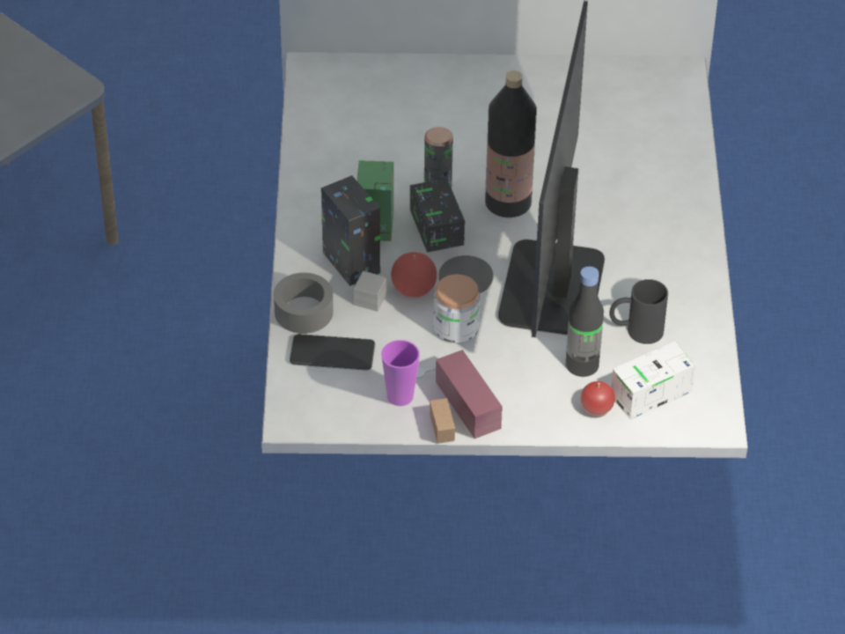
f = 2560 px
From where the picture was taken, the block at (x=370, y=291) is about 4.57 m away.
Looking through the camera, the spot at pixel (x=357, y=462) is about 5.41 m away.
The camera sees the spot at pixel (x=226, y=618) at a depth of 5.12 m.
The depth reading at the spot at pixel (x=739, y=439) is 4.40 m.
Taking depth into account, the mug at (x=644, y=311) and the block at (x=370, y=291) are 0.49 m apart.
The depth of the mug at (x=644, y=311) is 4.49 m.
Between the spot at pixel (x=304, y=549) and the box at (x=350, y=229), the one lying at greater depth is the spot at pixel (x=304, y=549).
